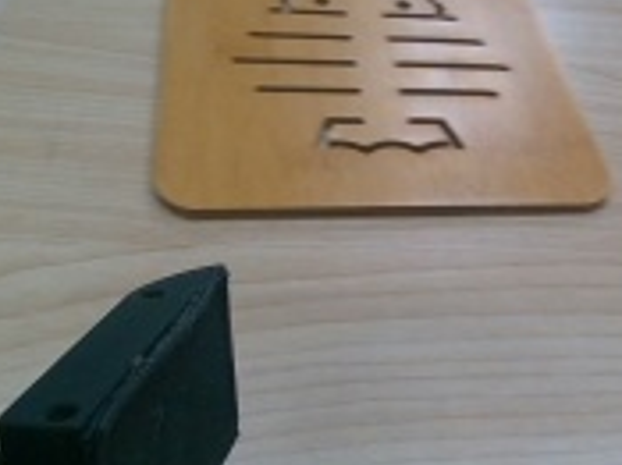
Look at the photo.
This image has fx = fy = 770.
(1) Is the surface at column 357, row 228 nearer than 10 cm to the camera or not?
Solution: Nope.
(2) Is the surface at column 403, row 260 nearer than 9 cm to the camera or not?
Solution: Nope.
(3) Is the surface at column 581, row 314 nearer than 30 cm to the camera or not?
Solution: Yep.
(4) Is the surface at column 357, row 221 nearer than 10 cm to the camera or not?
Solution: Nope.
